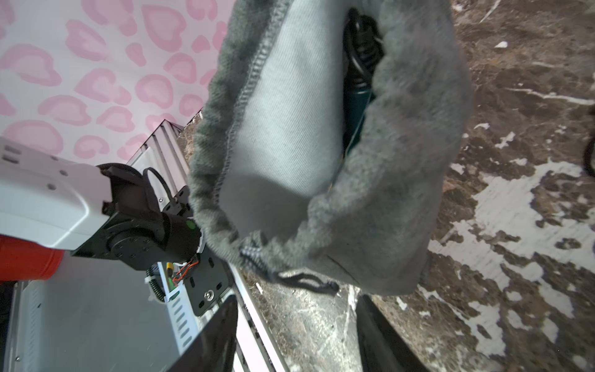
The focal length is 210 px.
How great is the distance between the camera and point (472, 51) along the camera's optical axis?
0.254 m

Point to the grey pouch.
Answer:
(402, 161)

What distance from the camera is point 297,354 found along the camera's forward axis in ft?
0.753

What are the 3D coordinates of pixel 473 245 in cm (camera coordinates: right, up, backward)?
(16.9, -5.2, -19.7)

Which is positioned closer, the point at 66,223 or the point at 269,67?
the point at 269,67

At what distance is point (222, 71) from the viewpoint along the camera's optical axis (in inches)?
3.70

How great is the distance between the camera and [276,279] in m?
0.083

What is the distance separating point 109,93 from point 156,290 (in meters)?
0.369

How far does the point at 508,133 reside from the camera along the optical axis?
213 millimetres

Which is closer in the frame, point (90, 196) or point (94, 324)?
point (90, 196)

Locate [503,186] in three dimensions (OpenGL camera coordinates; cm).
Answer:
(20.1, 0.0, -20.1)

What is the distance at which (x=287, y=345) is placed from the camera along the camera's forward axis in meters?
0.237

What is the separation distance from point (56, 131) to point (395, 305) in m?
0.633

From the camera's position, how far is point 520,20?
0.242m

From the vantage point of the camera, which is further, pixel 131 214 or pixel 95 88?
pixel 95 88

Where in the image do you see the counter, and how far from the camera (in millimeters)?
(515,129), 211 millimeters

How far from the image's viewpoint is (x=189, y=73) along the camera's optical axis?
472 millimetres

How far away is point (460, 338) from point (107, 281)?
0.549 meters

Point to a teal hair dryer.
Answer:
(355, 103)

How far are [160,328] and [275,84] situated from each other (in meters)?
0.378
